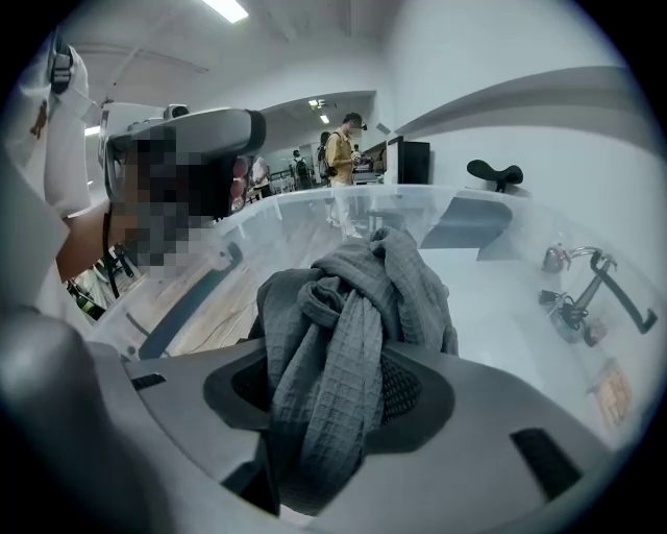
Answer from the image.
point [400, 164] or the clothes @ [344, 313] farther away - Point [400, 164].
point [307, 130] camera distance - 130.2 inches.
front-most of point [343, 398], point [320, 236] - Point [343, 398].
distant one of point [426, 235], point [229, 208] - Point [426, 235].
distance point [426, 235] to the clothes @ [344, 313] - 9.3 inches.
